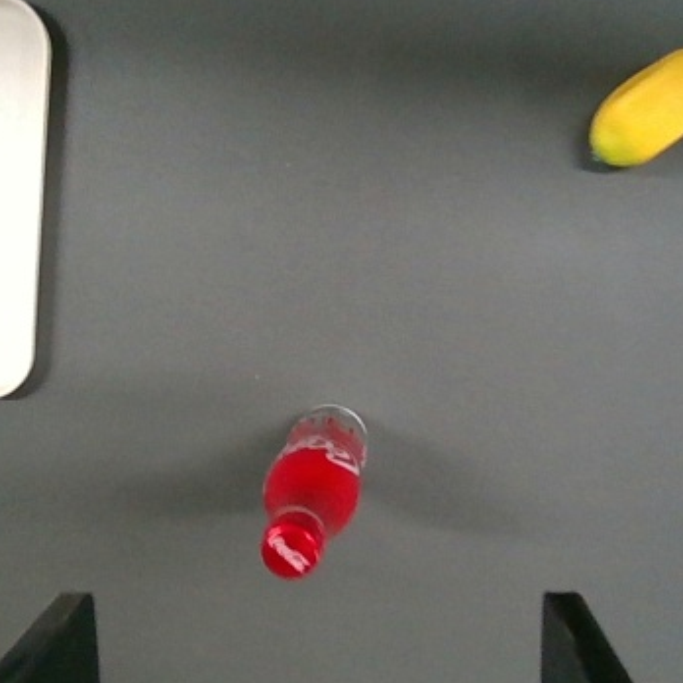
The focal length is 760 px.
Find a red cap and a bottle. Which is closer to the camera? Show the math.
Red cap: pixel (295, 532), depth ≈ 34.7 cm
Bottle: pixel (316, 472), depth ≈ 40.0 cm
Depths: 34.7 < 40.0
Closer to the camera: red cap
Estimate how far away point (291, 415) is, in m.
0.520
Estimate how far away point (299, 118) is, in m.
0.491
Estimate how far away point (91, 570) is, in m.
0.541
